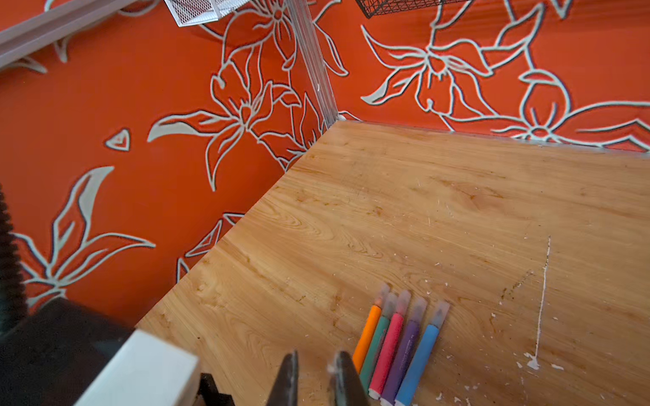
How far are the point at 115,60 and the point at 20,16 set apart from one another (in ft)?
0.365

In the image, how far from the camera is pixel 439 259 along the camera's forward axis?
17.22 inches

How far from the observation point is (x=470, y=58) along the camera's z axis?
543mm

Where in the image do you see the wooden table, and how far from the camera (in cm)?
[492, 204], 47.4 cm

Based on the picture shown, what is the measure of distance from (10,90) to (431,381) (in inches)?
25.88

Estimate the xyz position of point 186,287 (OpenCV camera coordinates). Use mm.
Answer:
(-277, 158, 561)

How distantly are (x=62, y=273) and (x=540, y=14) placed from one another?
86.5 centimetres

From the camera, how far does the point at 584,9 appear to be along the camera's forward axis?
415 millimetres

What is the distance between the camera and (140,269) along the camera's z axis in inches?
22.35

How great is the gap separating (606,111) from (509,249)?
0.279 m

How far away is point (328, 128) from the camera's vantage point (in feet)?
2.844

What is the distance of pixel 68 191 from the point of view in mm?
455

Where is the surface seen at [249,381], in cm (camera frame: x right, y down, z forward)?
(-10.7, 23.6, 39.9)

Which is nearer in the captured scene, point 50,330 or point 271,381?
point 50,330

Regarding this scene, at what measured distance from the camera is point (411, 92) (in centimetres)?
66.1

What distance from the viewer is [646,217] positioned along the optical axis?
38.7cm

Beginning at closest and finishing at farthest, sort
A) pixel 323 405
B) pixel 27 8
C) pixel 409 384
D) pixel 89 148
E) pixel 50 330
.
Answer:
pixel 50 330, pixel 409 384, pixel 323 405, pixel 27 8, pixel 89 148

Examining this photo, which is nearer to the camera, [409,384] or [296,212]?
[409,384]
